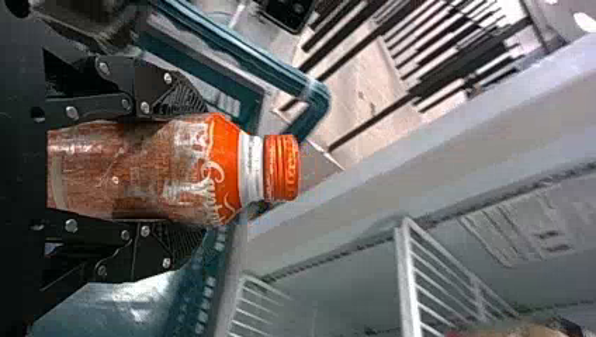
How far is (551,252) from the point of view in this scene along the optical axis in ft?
1.154

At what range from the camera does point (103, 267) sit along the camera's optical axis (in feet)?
0.367

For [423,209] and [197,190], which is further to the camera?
[423,209]

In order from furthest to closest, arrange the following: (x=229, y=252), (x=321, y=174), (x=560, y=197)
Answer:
(x=321, y=174)
(x=560, y=197)
(x=229, y=252)

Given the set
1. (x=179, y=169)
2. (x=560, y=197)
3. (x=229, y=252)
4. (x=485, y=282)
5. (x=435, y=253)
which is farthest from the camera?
(x=485, y=282)

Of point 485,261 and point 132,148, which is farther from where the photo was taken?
point 485,261

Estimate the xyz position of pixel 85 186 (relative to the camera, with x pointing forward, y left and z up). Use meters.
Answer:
(0.146, 0.105, -0.009)

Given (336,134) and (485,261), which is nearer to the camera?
(485,261)

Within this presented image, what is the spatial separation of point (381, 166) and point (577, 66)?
165mm

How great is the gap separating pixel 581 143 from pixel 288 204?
0.301 metres

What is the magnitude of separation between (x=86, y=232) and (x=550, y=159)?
12.96 inches

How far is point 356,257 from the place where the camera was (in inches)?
16.49

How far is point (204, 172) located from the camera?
0.480 ft

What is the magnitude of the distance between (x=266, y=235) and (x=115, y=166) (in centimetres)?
28.9

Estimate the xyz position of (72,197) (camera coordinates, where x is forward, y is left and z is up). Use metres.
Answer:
(0.147, 0.112, -0.015)

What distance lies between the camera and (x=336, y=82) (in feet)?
6.392

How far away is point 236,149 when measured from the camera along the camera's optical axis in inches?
6.16

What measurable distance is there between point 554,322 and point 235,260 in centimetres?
24.0

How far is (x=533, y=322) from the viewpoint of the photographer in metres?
0.237

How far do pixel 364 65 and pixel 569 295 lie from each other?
7.941ft

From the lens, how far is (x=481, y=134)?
0.256m

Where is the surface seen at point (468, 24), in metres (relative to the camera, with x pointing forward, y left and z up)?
(3.478, -1.907, 1.642)

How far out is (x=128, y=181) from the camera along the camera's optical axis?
14.6 cm
